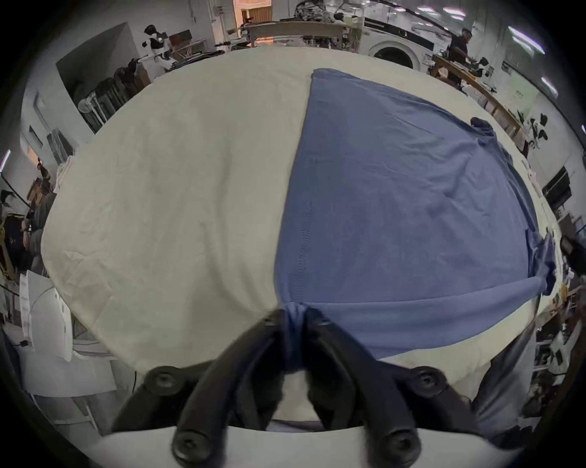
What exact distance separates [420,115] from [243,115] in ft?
0.981

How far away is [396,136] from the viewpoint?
0.612 feet

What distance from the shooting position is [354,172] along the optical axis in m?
0.175

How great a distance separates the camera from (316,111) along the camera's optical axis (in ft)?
0.622

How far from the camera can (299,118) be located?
0.187m

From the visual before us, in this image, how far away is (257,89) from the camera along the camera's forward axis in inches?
8.65

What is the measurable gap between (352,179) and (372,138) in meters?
0.070

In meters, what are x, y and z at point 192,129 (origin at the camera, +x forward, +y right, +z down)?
(0.178, -0.134, -0.139)

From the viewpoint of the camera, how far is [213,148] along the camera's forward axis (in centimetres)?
16.3

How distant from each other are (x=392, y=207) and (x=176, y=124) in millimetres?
316

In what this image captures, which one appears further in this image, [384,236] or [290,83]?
[290,83]

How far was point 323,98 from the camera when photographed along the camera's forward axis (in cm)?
20.0

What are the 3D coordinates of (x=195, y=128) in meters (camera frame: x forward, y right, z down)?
(0.179, -0.129, -0.141)

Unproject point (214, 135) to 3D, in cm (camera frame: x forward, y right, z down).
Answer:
(17.1, -9.4, -11.7)

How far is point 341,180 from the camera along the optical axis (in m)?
0.172

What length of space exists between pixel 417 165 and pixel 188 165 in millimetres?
283

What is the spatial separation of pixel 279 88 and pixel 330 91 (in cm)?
8.4

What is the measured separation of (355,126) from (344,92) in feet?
0.313

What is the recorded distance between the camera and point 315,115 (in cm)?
18.7

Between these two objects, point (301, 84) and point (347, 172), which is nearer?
point (347, 172)

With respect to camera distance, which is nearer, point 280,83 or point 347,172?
point 347,172
